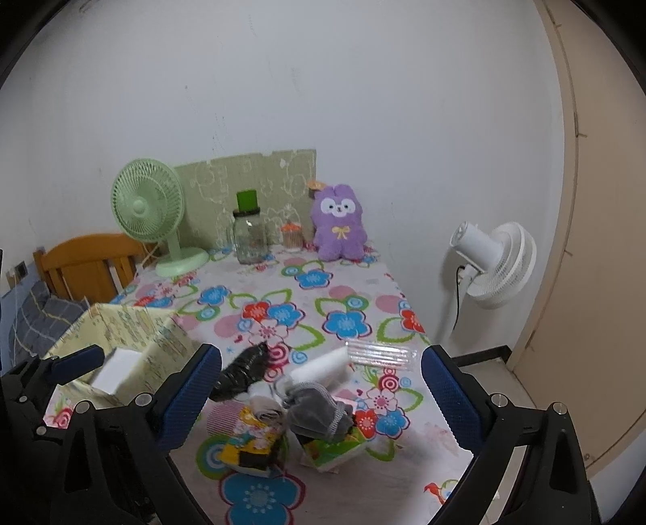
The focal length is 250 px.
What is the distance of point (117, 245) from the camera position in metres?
0.678

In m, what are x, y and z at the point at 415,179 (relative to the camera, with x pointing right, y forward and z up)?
(0.290, 0.687, 0.298)

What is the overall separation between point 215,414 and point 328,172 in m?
0.647

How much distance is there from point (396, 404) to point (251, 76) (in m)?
0.819

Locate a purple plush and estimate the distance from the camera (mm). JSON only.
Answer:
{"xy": [339, 222], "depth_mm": 615}

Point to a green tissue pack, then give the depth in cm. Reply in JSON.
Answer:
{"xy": [335, 447], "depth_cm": 18.9}

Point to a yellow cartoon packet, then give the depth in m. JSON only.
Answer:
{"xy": [250, 444], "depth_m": 0.199}

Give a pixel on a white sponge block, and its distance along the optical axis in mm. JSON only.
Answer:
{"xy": [323, 367], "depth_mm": 226}

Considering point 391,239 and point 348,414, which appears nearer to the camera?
point 348,414

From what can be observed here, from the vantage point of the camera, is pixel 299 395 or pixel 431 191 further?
pixel 431 191

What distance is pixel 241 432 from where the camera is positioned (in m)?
0.209

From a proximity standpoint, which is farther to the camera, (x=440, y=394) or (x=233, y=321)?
(x=233, y=321)

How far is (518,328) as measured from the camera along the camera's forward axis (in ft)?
3.357

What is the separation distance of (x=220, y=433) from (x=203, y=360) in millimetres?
208

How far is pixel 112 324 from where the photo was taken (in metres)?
0.295

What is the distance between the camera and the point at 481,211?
734 mm

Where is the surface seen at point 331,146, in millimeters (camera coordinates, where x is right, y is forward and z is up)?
(30, 636, 369)

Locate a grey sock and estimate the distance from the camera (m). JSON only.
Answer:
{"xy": [319, 415], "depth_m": 0.181}

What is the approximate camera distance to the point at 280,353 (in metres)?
0.350

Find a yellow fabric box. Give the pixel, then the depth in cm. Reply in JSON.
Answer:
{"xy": [133, 335], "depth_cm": 29.7}

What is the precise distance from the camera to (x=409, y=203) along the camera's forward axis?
0.721m

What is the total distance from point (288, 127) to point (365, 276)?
463mm

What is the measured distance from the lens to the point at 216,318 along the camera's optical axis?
42.6cm
